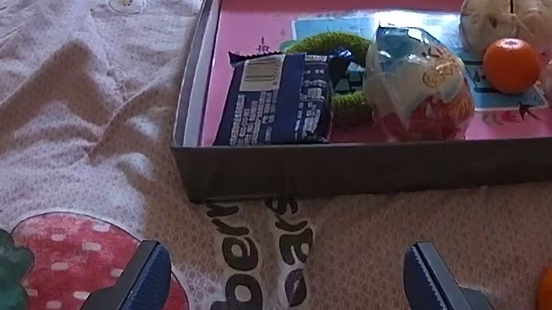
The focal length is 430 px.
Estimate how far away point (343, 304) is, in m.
0.173
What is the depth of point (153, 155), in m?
0.231
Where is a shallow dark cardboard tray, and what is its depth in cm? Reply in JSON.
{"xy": [410, 171], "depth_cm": 20.2}
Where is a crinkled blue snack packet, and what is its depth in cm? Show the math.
Location: (274, 98)
Edges: (225, 97), (332, 102)
Span in the image = √((332 − 225)² + (102 − 97)²) = 107 px
True span ≈ 5.4 cm
Depth = focal length × true span / span in the image = 430 × 5.4 / 107 = 21.7 cm
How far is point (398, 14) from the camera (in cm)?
33.2
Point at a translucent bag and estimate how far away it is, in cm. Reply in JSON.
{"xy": [514, 19], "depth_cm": 27.3}
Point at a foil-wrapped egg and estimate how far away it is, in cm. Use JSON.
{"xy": [420, 84], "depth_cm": 18.9}
